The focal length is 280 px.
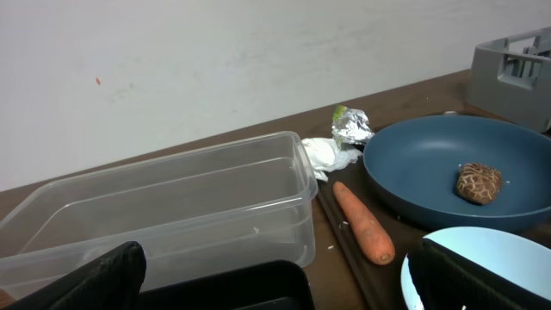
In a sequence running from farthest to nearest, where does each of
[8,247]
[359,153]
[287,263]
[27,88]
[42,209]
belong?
[27,88], [359,153], [42,209], [8,247], [287,263]

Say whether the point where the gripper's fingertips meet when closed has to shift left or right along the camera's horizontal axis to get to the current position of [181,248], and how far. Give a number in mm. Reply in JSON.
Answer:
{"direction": "left", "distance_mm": 84}

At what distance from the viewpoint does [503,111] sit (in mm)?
450

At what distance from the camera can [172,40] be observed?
0.515 m

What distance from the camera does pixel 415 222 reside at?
29.0cm

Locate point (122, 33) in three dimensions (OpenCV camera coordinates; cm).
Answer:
(-27.6, -21.7, 49.3)

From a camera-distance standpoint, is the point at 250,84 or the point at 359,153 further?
the point at 250,84

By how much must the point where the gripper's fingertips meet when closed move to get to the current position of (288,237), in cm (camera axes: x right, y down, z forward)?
(1.1, 4.1, 16.0)

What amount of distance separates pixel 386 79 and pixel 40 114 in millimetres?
717

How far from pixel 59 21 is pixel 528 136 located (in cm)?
70.4

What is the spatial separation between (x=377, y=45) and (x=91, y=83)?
0.578 meters

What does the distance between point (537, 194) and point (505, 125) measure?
3.81 inches

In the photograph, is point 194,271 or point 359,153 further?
point 359,153

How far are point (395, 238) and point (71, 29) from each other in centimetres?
59.4

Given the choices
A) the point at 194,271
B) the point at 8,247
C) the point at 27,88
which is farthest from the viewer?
the point at 27,88

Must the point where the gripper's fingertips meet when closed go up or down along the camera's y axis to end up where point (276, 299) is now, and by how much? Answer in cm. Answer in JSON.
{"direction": "down", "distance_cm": 9.7}

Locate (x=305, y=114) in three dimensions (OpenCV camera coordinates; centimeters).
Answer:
(6.1, -9.1, 62.3)

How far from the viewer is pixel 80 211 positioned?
35.2 centimetres

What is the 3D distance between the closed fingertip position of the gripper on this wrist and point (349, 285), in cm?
19.3

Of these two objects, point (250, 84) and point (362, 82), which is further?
point (362, 82)

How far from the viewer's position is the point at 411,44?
614 mm

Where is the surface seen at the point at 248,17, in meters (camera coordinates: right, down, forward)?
(-0.055, -0.258, 0.523)

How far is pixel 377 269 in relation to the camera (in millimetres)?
259

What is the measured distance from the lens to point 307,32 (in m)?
0.557

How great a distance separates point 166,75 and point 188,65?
48 millimetres

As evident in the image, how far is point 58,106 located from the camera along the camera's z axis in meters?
0.526

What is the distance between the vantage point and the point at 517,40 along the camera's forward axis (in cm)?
49.7
